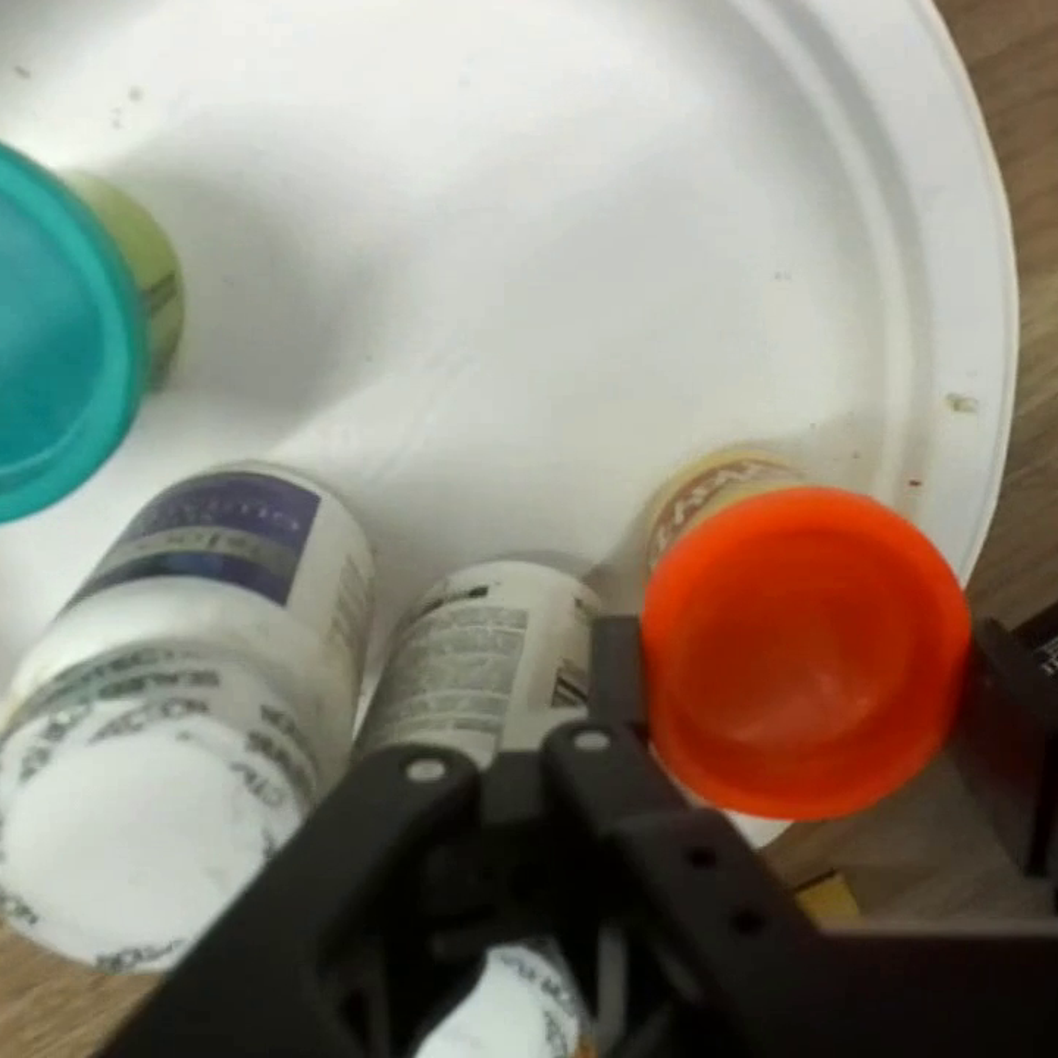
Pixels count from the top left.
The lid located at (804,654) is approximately 4.8 centimeters in width.
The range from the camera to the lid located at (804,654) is 16.0 centimeters.
